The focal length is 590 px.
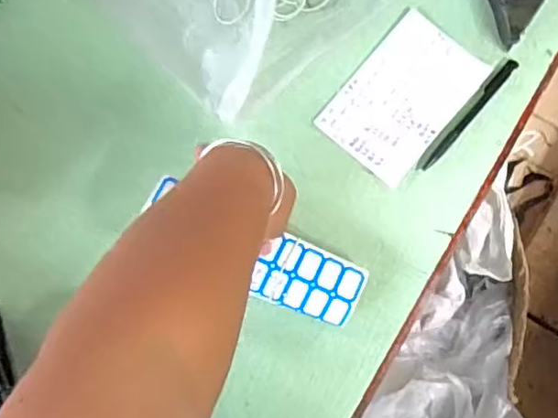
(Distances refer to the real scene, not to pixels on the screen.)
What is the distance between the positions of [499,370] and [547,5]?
0.488 meters

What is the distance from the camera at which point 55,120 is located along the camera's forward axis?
2.064ft

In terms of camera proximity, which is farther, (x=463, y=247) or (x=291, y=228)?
(x=463, y=247)

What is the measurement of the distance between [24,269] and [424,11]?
1.533 feet

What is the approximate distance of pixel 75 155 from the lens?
0.619m

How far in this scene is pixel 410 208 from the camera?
556 millimetres

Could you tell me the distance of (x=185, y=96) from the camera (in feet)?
1.968

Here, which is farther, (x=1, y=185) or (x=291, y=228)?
(x=1, y=185)

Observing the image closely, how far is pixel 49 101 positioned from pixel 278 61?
0.788 feet

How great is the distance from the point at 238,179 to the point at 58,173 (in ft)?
1.039

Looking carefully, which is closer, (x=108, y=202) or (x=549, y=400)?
(x=108, y=202)

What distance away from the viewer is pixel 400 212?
55.7 centimetres

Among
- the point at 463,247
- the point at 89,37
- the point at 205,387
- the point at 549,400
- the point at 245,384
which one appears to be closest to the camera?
the point at 205,387

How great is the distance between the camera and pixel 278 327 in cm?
55.6

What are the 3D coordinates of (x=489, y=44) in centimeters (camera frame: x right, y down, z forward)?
(21.0, -16.4, 56.3)

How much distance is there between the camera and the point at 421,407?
2.515 ft

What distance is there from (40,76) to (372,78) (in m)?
0.342

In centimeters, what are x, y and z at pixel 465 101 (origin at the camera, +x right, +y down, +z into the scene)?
(18.3, -10.5, 55.7)

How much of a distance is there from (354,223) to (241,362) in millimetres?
165

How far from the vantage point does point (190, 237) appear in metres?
0.315

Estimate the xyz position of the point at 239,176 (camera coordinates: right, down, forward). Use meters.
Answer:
(-0.024, -0.020, 0.374)

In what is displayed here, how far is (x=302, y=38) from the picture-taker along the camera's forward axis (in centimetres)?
58.8

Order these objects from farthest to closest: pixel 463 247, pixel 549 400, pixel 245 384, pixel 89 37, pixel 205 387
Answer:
pixel 549 400 → pixel 463 247 → pixel 89 37 → pixel 245 384 → pixel 205 387
